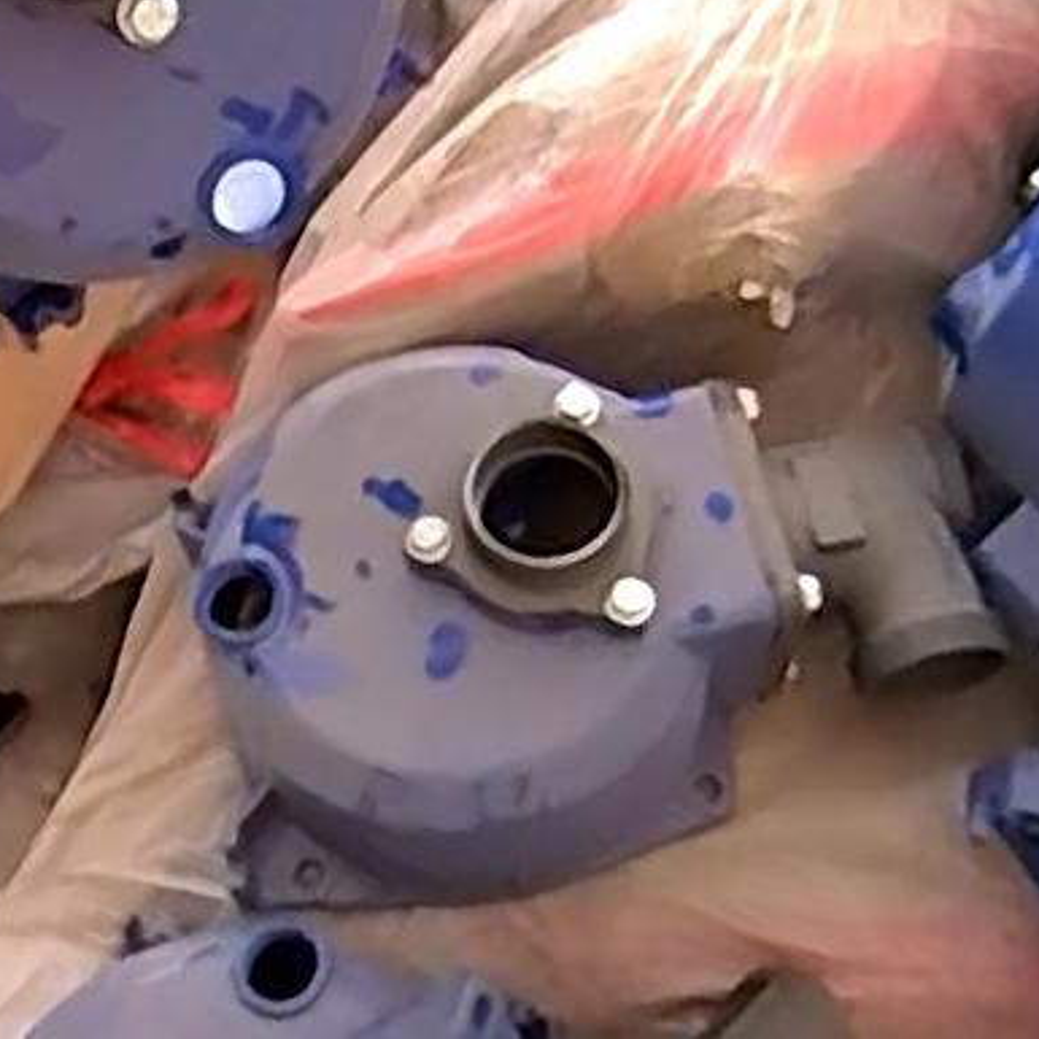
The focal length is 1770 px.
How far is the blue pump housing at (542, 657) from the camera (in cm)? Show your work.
Endpoints: (199, 632), (1007, 637)
Physical span ≈ 30.6 cm
Apparent span = sqrt((1007 - 199)^2 + (637 - 632)^2) = 808 px
Depth = focal length * physical span / apparent span = 1770 * 30.6 / 808 = 67.0 cm
